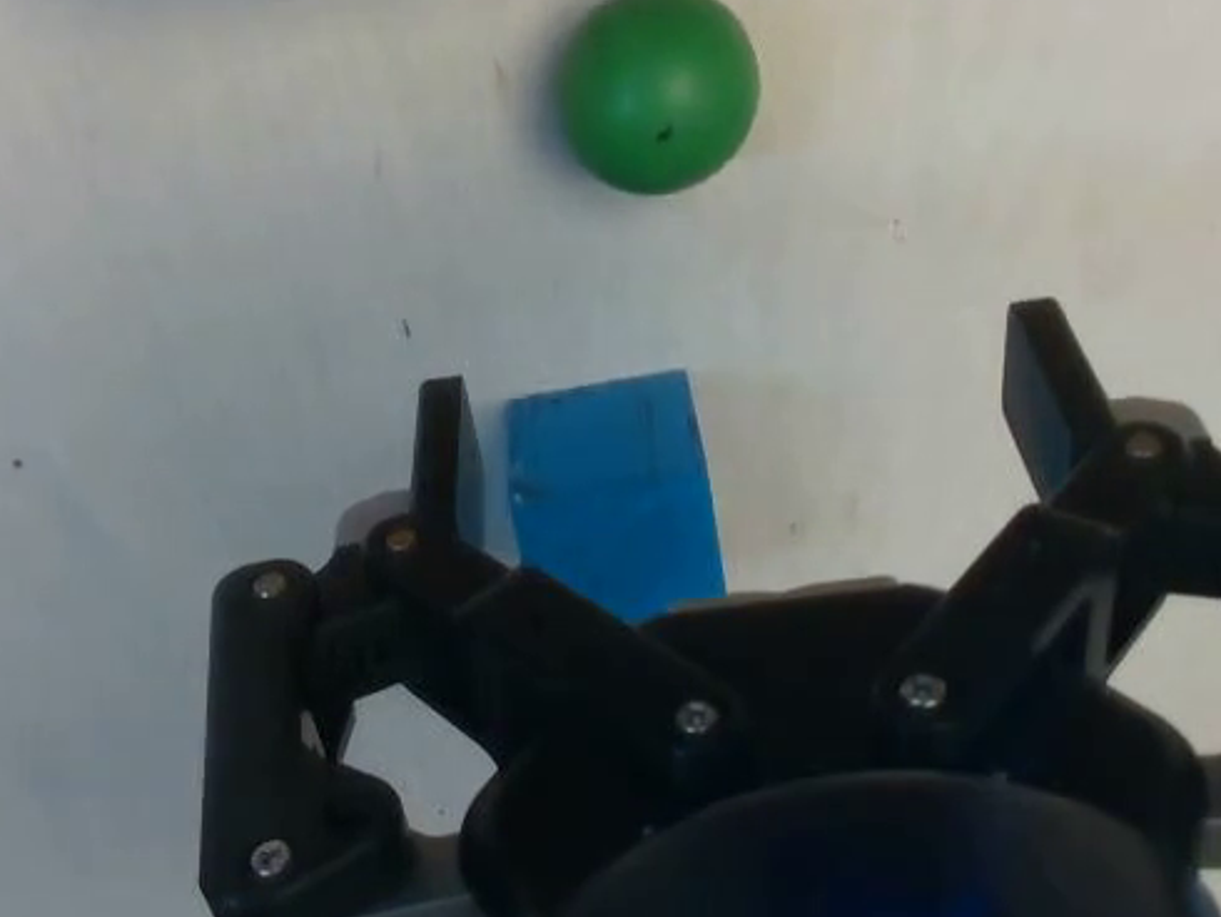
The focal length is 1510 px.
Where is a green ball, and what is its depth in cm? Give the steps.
Location: (661, 66)
Opposite edges: (559, 89), (758, 89)
Size in the image = 758 - 559 = 199 px
Physical size: about 4.2 cm
Depth = focal length * physical size / size in the image = 1510 * 4.2 / 199 = 31.9 cm
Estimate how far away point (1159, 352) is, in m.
0.403
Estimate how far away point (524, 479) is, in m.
0.369
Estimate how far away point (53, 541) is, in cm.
42.5
